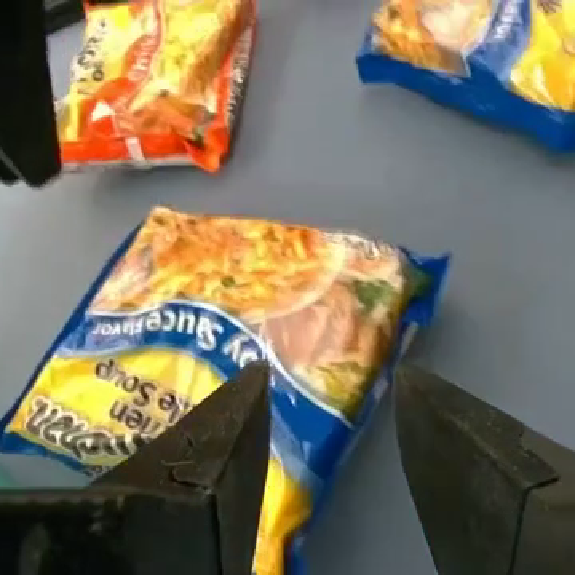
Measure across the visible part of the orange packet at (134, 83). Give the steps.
True size: about 9.7 cm
Edge pixels: (71, 82), (245, 86)
Apparent size = sqrt((245 - 71)^2 + (86 - 82)^2) = 174 px
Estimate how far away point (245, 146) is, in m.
0.255
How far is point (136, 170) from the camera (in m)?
0.283
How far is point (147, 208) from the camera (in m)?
0.263
